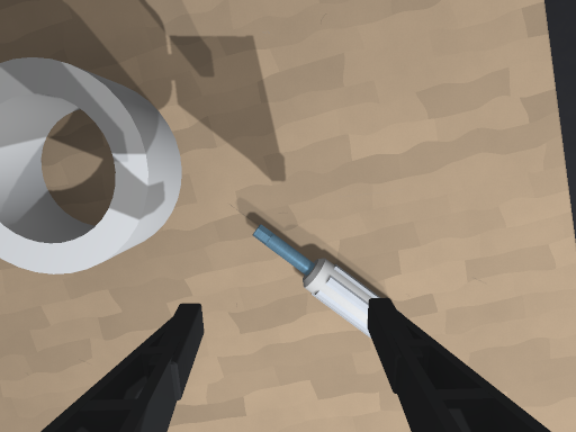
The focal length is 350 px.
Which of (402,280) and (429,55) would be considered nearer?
(429,55)

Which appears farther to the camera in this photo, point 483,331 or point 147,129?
point 483,331

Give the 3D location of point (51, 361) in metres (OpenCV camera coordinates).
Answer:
(-0.169, 0.104, 0.252)

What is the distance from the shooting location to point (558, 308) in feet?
0.74

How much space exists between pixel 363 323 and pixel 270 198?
0.10m

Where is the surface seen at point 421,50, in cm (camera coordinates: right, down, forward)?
(7.8, -9.7, 20.6)

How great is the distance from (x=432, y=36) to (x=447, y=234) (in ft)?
0.39

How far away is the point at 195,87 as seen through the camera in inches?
8.53

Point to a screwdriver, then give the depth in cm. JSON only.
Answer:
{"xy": [325, 281], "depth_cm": 20.8}

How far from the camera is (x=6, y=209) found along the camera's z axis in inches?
7.69

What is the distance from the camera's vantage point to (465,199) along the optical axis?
219 millimetres

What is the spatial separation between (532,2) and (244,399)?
0.30 m

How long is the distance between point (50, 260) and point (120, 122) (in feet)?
0.28

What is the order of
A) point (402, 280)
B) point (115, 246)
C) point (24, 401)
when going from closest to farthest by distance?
point (115, 246)
point (402, 280)
point (24, 401)

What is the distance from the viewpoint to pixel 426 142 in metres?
0.21

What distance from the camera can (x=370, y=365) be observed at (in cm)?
23.9

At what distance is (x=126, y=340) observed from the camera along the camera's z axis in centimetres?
24.6

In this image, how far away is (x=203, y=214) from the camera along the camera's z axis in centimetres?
22.9
